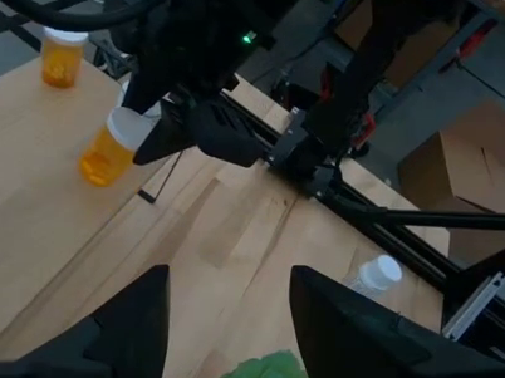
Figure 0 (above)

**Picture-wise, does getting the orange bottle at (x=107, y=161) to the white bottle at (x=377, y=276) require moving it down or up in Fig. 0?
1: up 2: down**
2: down

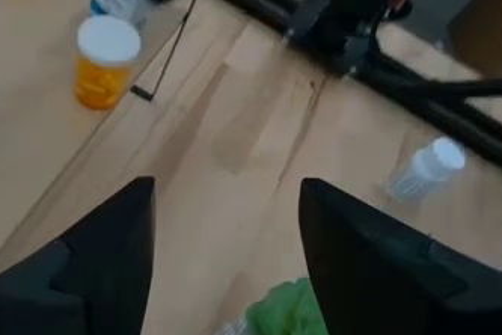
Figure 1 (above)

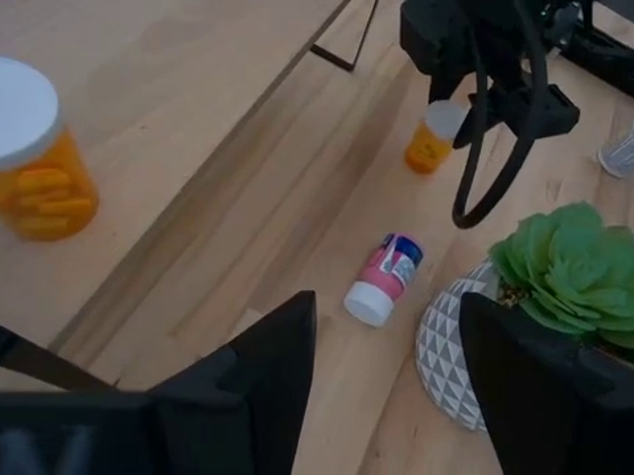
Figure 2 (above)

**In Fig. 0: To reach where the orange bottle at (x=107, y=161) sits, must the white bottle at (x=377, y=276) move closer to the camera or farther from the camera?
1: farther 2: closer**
2: closer

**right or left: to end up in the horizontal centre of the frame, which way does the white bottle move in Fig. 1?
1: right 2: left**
2: left

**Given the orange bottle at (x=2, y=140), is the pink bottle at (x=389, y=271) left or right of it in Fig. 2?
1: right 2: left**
1: right

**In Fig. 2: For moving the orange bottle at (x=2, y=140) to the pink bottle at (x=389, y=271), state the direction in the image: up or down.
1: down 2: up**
1: down

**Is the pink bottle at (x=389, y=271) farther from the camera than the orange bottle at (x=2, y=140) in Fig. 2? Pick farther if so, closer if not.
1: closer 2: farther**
2: farther

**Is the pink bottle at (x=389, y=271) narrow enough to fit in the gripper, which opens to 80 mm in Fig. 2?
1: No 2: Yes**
2: Yes

